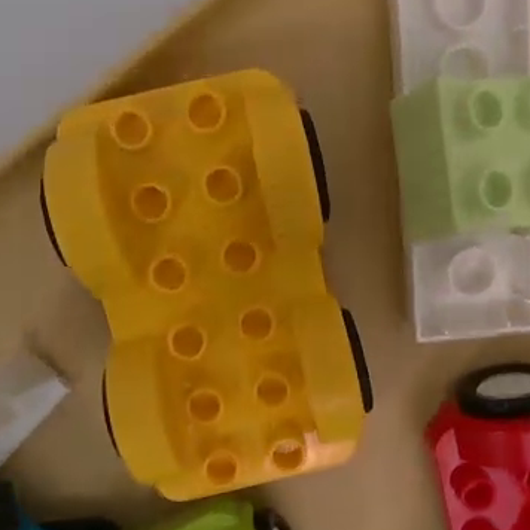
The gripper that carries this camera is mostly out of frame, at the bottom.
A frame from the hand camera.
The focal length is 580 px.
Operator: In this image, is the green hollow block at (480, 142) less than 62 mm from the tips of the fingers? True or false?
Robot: false
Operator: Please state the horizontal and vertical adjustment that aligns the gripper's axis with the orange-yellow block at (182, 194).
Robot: left by 26 mm, then up by 36 mm
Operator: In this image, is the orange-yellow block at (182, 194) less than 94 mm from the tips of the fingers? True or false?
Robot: true
